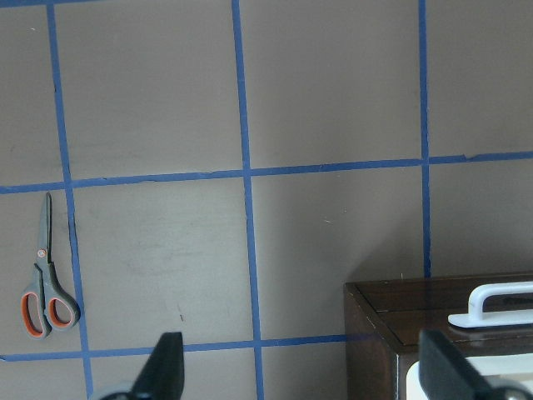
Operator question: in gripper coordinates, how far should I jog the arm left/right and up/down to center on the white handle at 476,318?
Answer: 0.18 m right and 0.08 m down
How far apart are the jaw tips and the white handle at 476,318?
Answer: 0.28 m
